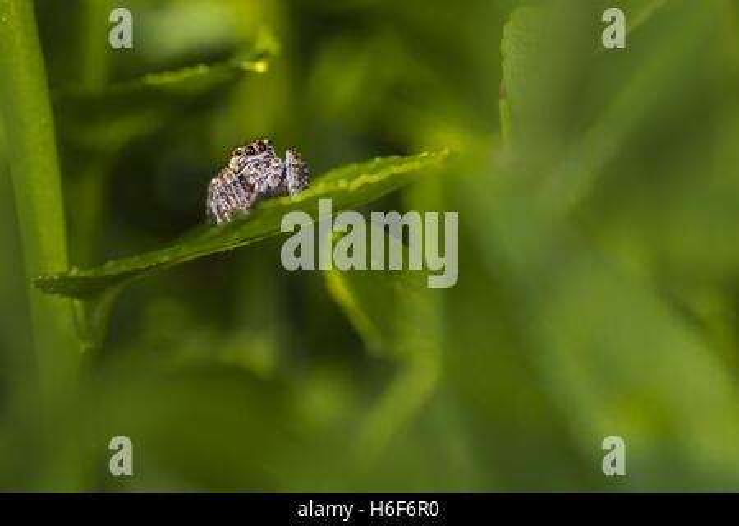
How far off is the zebra spider near (253, 179) from the overlapping leaf near (252, 224)? Reply in plain English.
Answer:
A string stretched from the overlapping leaf near (252, 224) to the zebra spider near (253, 179) would measure 0.8 cm.
Please tell me the depth of the zebra spider near (253, 179) as seen from the camera. Reply in plain English.
Answer:
Measured from the camera, the zebra spider near (253, 179) is 9.6 cm away.
Distance from camera to the point at (94, 441): does it exceed 5 cm? (yes/no)
Answer:
yes
Hey, which is nearer the camera, the overlapping leaf near (252, 224) or the point at (352, 439)? Reply in plain English.
Answer:
Looking at the overlapping leaf near (252, 224) and the point at (352, 439), what sits nearer the lens is the overlapping leaf near (252, 224).
What's the z-distance of the point at (122, 55) from the camera? Reply in plain English.
Answer:
The estimated depth of the point at (122, 55) from the camera is 11.3 cm.
distance camera the point at (388, 295)
Reply in plain English.
Answer:
The z-distance from the camera to the point at (388, 295) is 10.2 cm.
